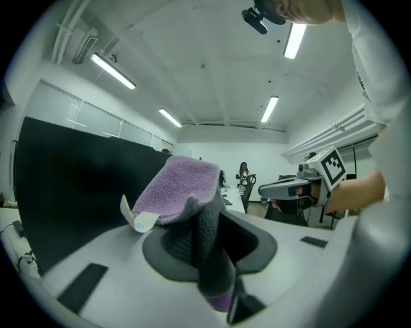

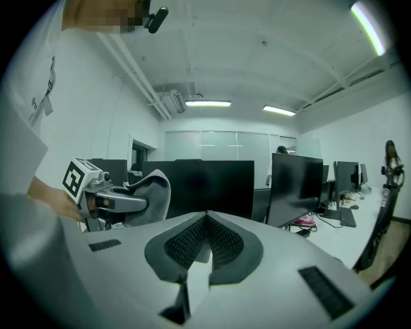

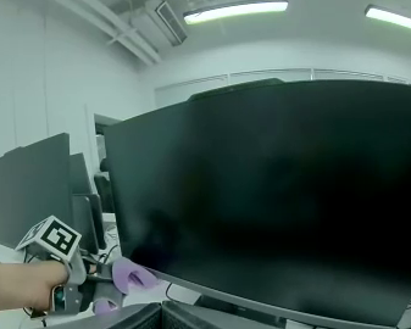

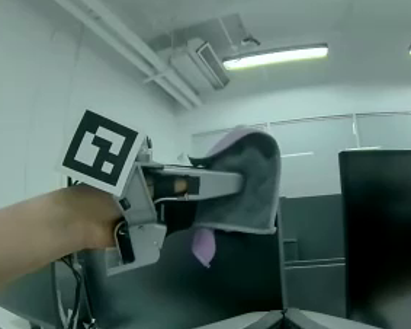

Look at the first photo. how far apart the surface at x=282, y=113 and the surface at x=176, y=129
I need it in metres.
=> 4.68 m
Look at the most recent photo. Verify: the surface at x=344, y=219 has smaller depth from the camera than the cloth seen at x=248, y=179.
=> Yes
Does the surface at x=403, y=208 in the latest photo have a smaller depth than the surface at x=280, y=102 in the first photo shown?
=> Yes
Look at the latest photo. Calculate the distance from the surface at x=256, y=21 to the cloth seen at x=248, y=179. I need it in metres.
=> 3.22 m
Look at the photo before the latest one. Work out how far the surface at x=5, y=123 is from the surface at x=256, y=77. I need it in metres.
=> 2.95 m
